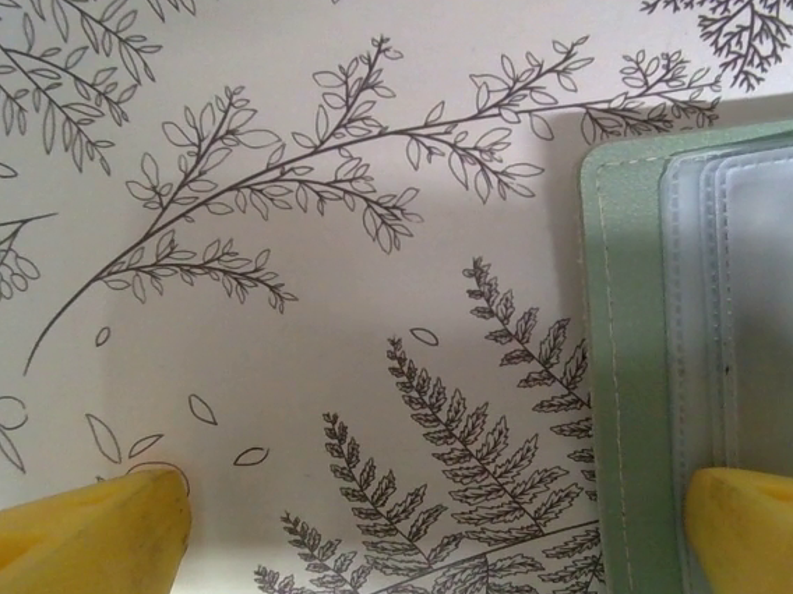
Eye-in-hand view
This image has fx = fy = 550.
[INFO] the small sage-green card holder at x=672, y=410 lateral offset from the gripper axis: 36 mm right
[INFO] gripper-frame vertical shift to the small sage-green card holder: 14 mm up
